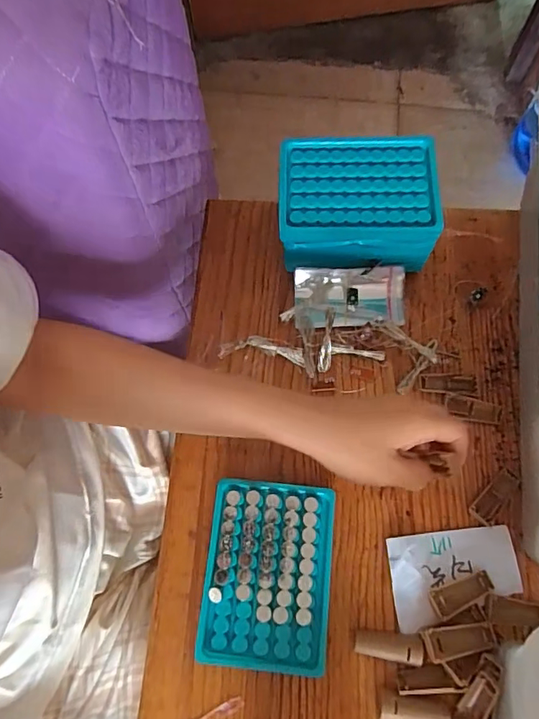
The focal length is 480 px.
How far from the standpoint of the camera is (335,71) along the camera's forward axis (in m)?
1.209

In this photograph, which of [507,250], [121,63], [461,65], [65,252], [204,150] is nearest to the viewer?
[121,63]

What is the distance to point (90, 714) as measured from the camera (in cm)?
38.3

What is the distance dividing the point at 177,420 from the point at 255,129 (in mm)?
1036

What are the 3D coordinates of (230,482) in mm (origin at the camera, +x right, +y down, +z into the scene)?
(-32, 101, 392)

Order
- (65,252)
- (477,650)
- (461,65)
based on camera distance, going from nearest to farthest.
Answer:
(477,650) → (65,252) → (461,65)

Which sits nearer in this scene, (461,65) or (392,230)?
(392,230)

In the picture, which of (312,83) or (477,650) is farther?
(312,83)

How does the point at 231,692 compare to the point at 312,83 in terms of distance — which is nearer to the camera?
the point at 231,692

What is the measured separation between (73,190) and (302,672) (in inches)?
14.95

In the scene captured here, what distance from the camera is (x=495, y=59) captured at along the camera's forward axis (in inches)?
45.11

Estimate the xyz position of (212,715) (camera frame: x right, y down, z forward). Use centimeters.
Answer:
(-4.2, 26.3, 35.5)

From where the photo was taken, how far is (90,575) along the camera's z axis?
1.309ft

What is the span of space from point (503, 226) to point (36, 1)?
0.419m

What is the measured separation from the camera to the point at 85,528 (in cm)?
39.7

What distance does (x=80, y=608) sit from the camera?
0.393m

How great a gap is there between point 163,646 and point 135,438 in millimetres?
174

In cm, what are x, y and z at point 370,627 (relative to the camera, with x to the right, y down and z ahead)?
(7.8, 20.7, 37.1)

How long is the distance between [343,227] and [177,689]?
37.8 cm

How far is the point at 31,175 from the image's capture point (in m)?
0.325

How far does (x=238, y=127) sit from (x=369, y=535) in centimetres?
107.6

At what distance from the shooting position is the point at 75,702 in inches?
14.78

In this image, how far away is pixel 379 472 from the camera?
30.7 cm
